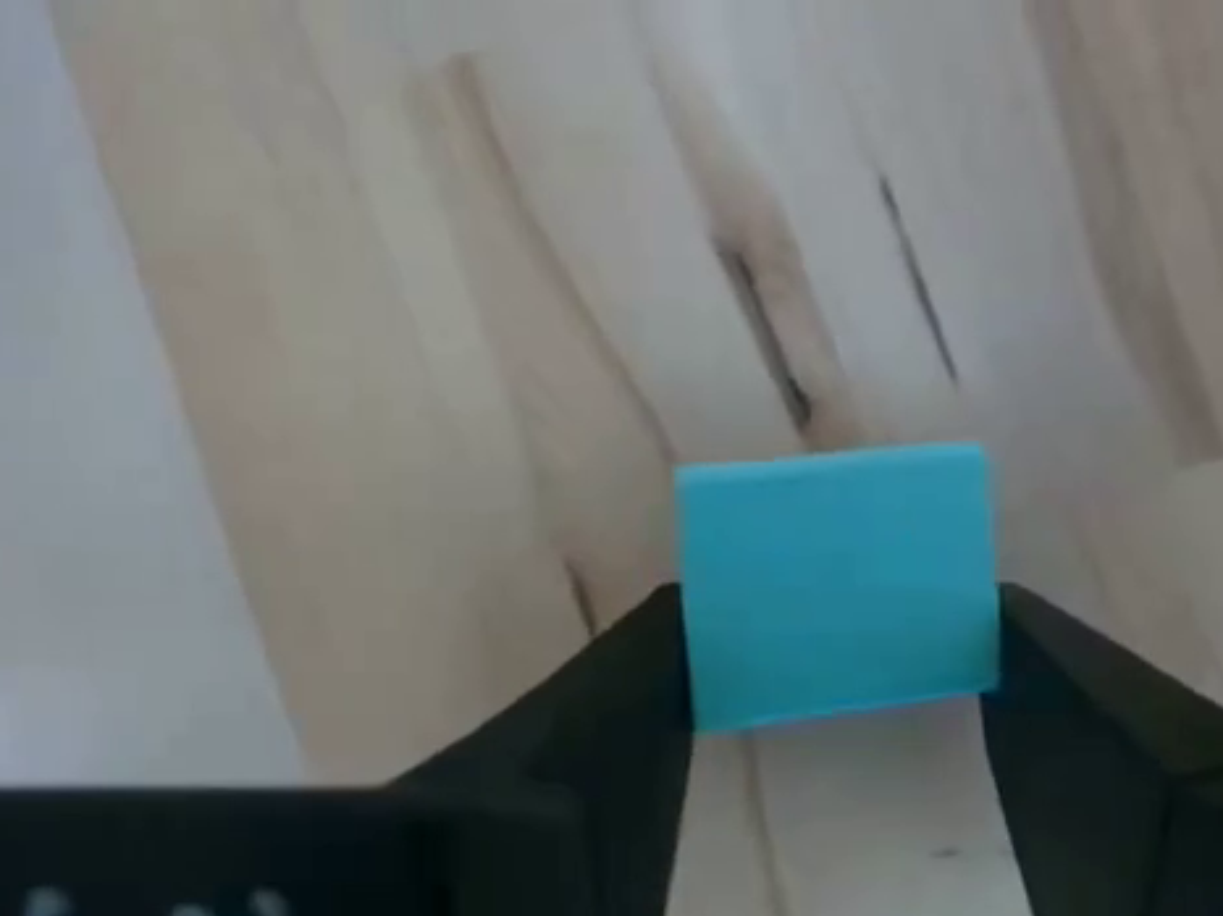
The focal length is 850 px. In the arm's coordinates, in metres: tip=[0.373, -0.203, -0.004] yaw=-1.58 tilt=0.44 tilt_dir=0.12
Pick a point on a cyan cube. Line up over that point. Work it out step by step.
Cyan cube: pixel (835, 583)
Spot straight below the gripper: (818, 621)
Error right in the picture ≈ 0.002 m
Error up in the picture ≈ 0.005 m
Picture right, in the arm's axes = (cos(yaw), sin(yaw)) = (cos(-1.58), sin(-1.58)) = (-0.009, -1.000)
Picture up, in the arm's axes = (-sin(yaw), cos(yaw)) = (1.000, -0.009)
Move = error right × picture right + error up × picture up = 0.002 × (-0.009, -1.000) + 0.005 × (1.000, -0.009) = (0.005, -0.002) m
Target = tip + move = (0.373, -0.203) + (0.005, -0.002) = (0.378, -0.205) m
Distance to move = √(0.005² + (-0.002)²) = 0.005 m
Lined up already (within 0.02 m)? 0.005 < 0.02, so yes
